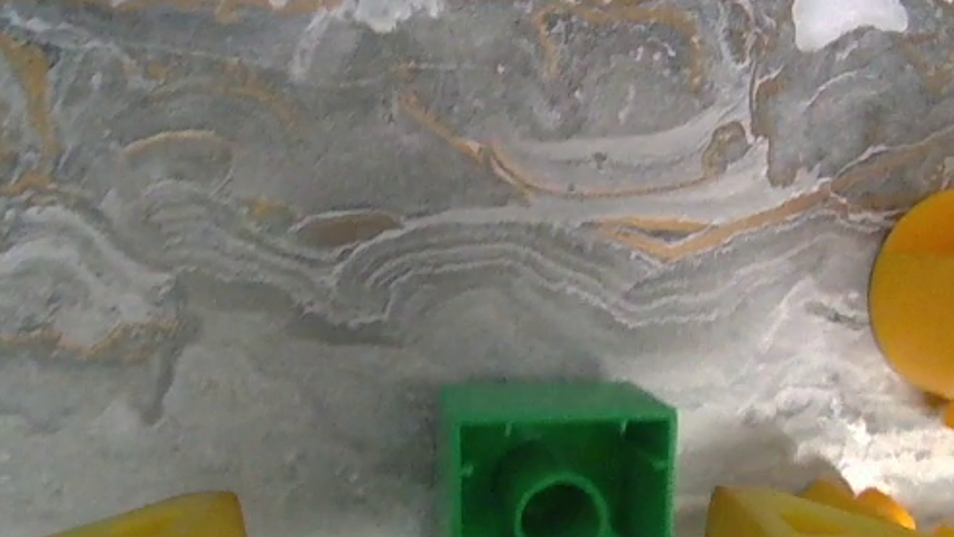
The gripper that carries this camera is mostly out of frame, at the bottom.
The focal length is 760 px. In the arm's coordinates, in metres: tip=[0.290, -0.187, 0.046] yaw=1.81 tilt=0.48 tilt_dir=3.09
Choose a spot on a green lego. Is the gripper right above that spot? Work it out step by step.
Green lego: pixel (557, 472)
Spot straight below the gripper: (456, 492)
Gap right in the image ≈ 0.013 m
Gap up in the image ≈ 0.004 m
Image right, in the arm's axes = (cos(yaw), sin(yaw)) = (cos(1.81), sin(1.81)) = (-0.237, 0.972)
Image up, in the arm's axes = (-sin(yaw), cos(yaw)) = (-0.972, -0.237)
Move = gap right × image right + gap up × image up = 0.013 × (-0.237, 0.972) + 0.004 × (-0.972, -0.237) = (-0.007, 0.012) m
New position = tip + move = (0.290, -0.187) + (-0.007, 0.012) = (0.283, -0.175) m
Length of the move = √((-0.007)² + 0.012²) = 0.014 m
Lined up (within 0.02 m)? 0.014 < 0.02, so yes
